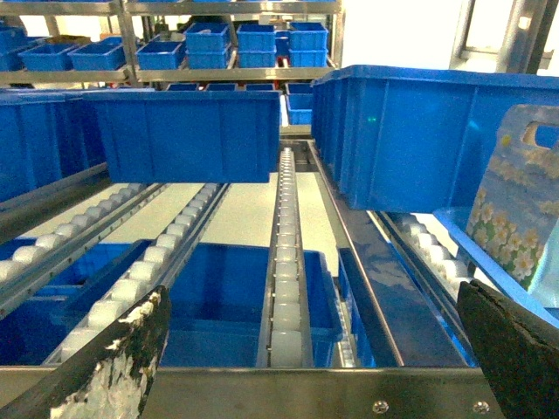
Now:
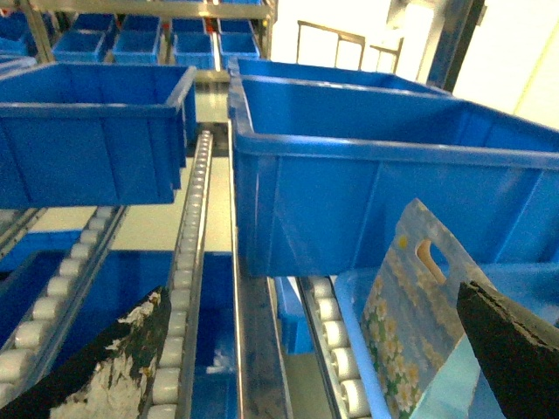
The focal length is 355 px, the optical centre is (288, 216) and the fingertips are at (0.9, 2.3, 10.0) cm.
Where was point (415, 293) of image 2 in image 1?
[524, 174]
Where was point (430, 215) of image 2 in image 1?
[532, 106]
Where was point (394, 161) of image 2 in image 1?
[490, 85]
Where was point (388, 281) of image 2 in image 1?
[492, 184]
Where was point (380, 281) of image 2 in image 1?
[483, 191]
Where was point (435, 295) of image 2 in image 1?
[547, 159]
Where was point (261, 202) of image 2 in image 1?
[365, 128]
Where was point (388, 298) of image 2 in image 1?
[493, 198]
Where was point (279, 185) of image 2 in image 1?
[384, 109]
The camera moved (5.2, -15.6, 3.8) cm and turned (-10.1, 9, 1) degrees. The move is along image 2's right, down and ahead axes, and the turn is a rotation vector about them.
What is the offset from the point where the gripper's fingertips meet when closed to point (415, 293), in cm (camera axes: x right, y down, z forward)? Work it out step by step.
Match in image 1: (524, 174)
Lens distortion: small
Without the rotation = (524, 174) rotated by (10.1, -9, -1) degrees = (456, 111)
Disparity in y = 111 - 293 = -182 px
Pixels from centre = 111 - 216 = -105 px
Depth = (focal length × move down - pixels from centre × move ahead) / disparity = (355 × (-15.6) - (-105) × 3.8) / (-182) = (-5538 - (-399)) / (-182) = -5139 / (-182) = 28.2 cm
Right of the camera = (x - centre x) × depth / focal length = (415 - 288) × 28.2 / 355 = 10.1 cm
Down from the camera = (y - centre y) × depth / focal length = (293 - 216) × 28.2 / 355 = 6.1 cm
From the fingertips = (right, down, depth) - fingertips = (10.1, 6.1, 28.2) - (0.9, 2.3, 10.0) = (9.2, 3.8, 18.2) cm
Would closing now pinch that exact spot? no
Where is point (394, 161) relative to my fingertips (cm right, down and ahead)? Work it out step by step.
Match in image 1: (490, 85)
Lens distortion: small
Without the rotation = (490, 85) rotated by (10.1, -9, -1) degrees = (432, 18)
Disparity in y = 18 - 161 = -143 px
Pixels from centre = 18 - 216 = -198 px
Depth = (focal length × move down - pixels from centre × move ahead) / disparity = (355 × (-15.6) - (-198) × 3.8) / (-143) = (-5538 - (-752.4)) / (-143) = -4785.6 / (-143) = 33.5 cm
Right of the camera = (x - centre x) × depth / focal length = (394 - 288) × 33.5 / 355 = 10.0 cm
Down from the camera = (y - centre y) × depth / focal length = (161 - 216) × 33.5 / 355 = -5.2 cm
From the fingertips = (right, down, depth) - fingertips = (10.0, -5.2, 33.5) - (0.9, 2.3, 10.0) = (9.1, -7.5, 23.5) cm
Would closing now pinch that exact spot? no
